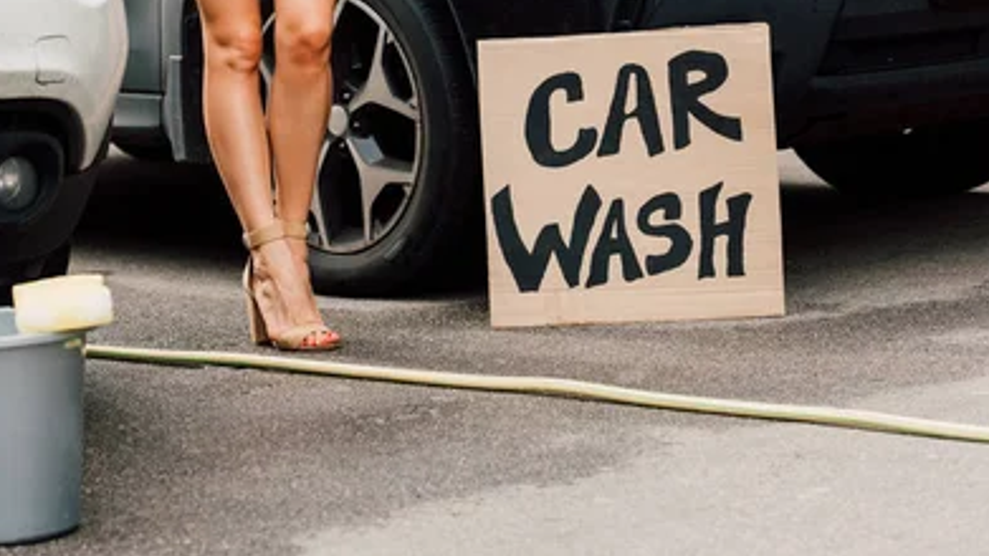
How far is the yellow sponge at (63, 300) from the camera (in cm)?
507.8
